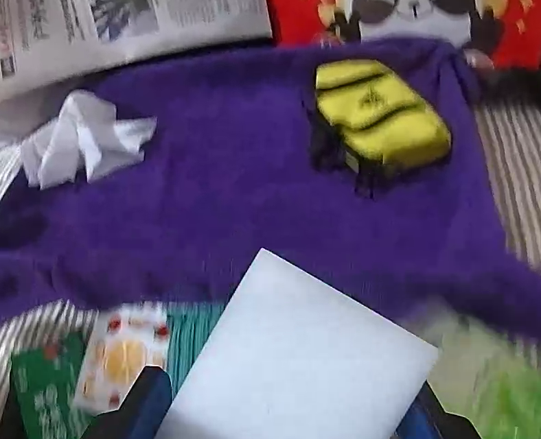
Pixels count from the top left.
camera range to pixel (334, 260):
9.0 in
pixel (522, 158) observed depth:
10.2 in
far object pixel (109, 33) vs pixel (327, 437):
pixel (109, 33)
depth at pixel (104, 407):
7.8 in
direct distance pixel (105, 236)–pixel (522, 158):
11.7 in
